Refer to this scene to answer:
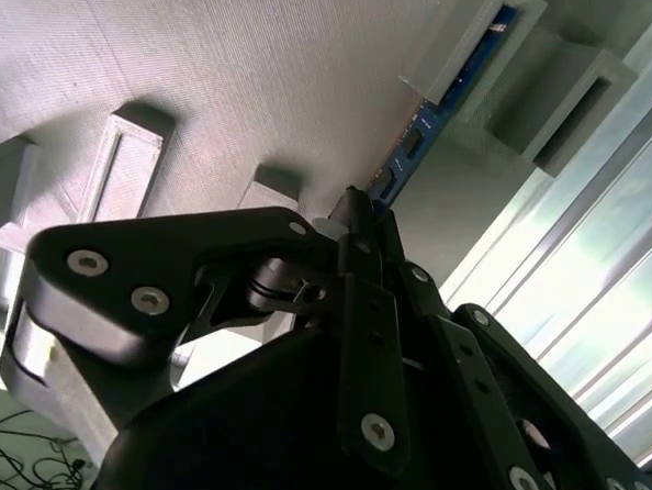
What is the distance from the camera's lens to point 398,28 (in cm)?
13.2

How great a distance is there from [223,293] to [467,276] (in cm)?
11.7

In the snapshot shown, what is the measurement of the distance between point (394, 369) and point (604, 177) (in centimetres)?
13.7

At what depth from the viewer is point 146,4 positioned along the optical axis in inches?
4.99

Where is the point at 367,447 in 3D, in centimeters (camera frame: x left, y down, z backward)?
(-0.6, 2.9, -6.2)

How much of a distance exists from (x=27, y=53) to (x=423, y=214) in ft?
0.46

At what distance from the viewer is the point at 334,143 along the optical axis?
0.490ft

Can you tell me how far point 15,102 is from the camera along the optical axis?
14.0cm

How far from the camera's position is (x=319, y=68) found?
0.14 m

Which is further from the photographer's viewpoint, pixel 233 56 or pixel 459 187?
pixel 459 187

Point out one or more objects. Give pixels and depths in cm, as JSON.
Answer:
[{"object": "grey holder", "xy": [447, 56], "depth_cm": 11.9}, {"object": "memory stick", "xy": [428, 118], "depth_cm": 13.1}]

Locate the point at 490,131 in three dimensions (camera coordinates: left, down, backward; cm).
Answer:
(-5.7, -3.9, -14.9)

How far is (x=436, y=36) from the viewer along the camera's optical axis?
0.439 feet

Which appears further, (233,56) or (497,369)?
(233,56)

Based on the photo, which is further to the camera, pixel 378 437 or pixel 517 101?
pixel 517 101

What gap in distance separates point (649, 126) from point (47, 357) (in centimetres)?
19.5

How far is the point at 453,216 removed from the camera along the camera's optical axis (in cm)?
16.6

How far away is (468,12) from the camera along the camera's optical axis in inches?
4.65
